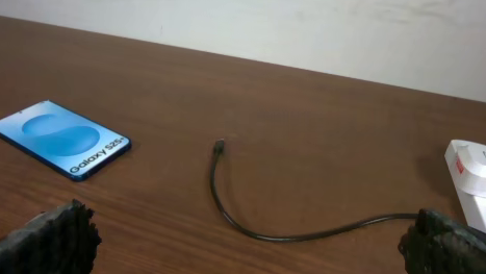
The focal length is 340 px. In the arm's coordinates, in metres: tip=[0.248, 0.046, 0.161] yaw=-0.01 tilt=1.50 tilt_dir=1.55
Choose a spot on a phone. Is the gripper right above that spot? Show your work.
Phone: pixel (54, 134)
Where the gripper would land: below the image
Gap right in the image ≈ -0.221 m
Gap up in the image ≈ 0.256 m
Image right, in the arm's axes = (cos(yaw), sin(yaw)) = (cos(-0.01), sin(-0.01)) = (1.000, -0.010)
Image up, in the arm's axes = (-sin(yaw), cos(yaw)) = (0.010, 1.000)
Move = gap right × image right + gap up × image up = -0.221 × (1.000, -0.010) + 0.256 × (0.010, 1.000) = (-0.218, 0.258) m
New position = tip + move = (0.248, 0.046) + (-0.218, 0.258) = (0.030, 0.304) m
Distance to move = √((-0.218)² + 0.258²) = 0.338 m
Lined up (within 0.02 m)? 0.338 ≥ 0.02, so no
